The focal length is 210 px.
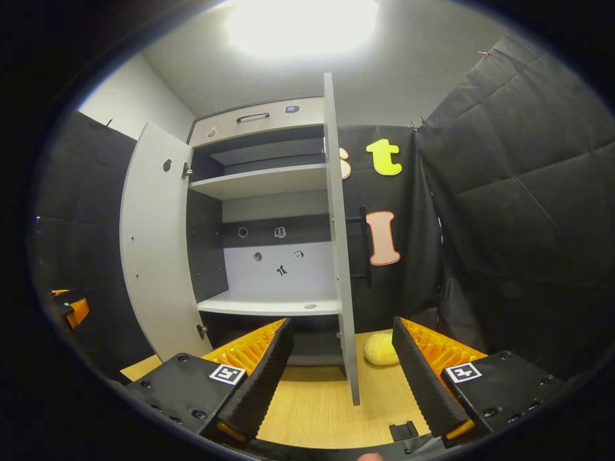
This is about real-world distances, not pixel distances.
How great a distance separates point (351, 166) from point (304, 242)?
1.978ft

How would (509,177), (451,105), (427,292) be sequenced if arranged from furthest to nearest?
(427,292)
(451,105)
(509,177)

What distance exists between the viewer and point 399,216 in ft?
3.350

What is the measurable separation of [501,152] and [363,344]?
3.304ft

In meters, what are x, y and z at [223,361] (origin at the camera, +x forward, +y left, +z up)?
(0.082, 0.048, -0.076)

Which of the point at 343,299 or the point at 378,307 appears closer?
the point at 343,299

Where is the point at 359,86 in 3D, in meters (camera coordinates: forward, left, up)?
(1.182, -0.333, 1.269)

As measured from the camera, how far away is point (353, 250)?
1.011 meters

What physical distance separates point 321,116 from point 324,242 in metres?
0.503

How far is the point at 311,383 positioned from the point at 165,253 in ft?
2.025

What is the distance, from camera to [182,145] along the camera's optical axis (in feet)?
1.582

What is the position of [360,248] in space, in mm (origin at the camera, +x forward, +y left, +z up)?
(1010, -265, -101)

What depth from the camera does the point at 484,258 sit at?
569mm

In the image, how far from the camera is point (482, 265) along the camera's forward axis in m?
0.585

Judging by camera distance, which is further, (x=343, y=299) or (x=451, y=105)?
(x=451, y=105)

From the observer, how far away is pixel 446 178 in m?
0.770

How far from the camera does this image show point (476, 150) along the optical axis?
0.520 metres

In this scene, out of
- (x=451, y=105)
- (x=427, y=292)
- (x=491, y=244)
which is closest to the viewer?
(x=491, y=244)

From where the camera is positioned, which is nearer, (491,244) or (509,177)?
(509,177)

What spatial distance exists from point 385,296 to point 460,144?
917 mm

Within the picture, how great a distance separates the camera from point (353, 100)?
1.187 metres

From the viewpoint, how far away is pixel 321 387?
47.6 centimetres

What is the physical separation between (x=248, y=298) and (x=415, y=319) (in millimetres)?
873
